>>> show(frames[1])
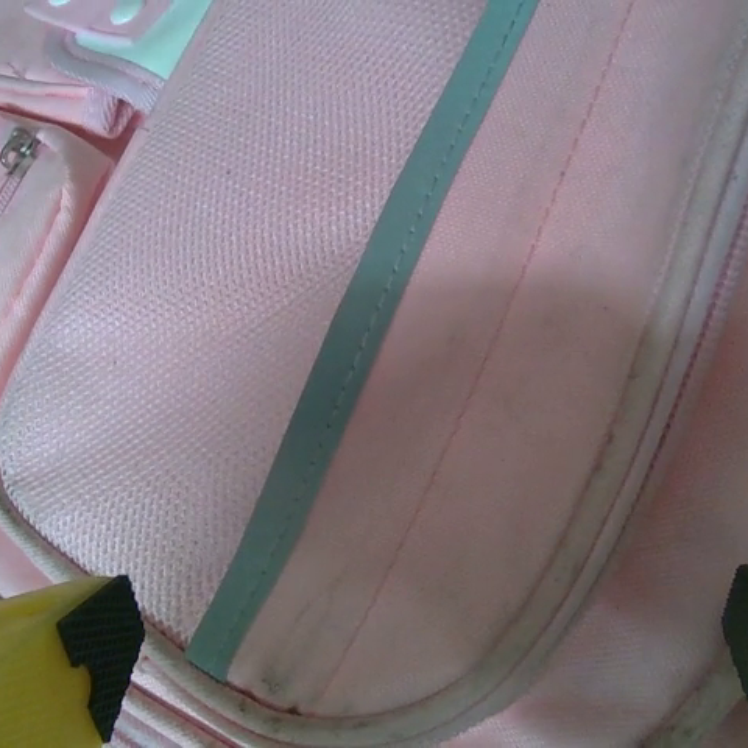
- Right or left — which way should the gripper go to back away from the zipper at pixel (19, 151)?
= right
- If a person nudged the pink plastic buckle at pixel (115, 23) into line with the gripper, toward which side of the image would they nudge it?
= right
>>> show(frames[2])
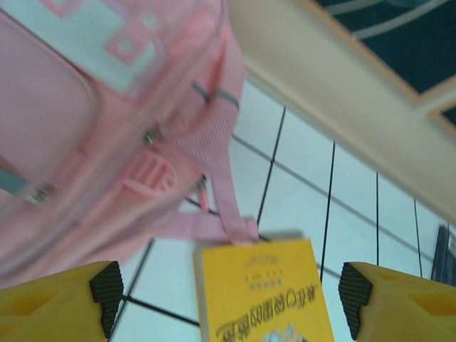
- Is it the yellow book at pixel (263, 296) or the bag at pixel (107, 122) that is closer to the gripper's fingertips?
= bag
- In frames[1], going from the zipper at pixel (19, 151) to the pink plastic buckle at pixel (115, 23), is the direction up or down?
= up
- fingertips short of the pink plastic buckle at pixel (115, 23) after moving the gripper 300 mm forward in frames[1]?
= Nope.
